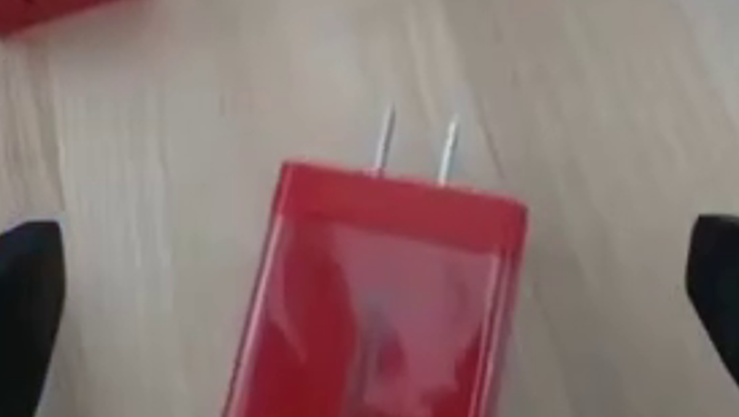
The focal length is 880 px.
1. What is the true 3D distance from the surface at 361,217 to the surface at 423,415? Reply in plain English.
Straight-line distance, the surface at 361,217 to the surface at 423,415: 3.5 cm.
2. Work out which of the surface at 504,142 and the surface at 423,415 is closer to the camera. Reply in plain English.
Between the surface at 504,142 and the surface at 423,415, the one that comes first in depth is the surface at 423,415.
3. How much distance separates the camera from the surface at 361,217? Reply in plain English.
Relative to the camera, the surface at 361,217 sits at a depth of 15.9 cm.
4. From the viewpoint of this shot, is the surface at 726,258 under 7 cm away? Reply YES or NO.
NO.
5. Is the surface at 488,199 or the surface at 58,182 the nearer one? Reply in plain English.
Depth-wise, of the surface at 488,199 and the surface at 58,182, the nearer is the surface at 488,199.
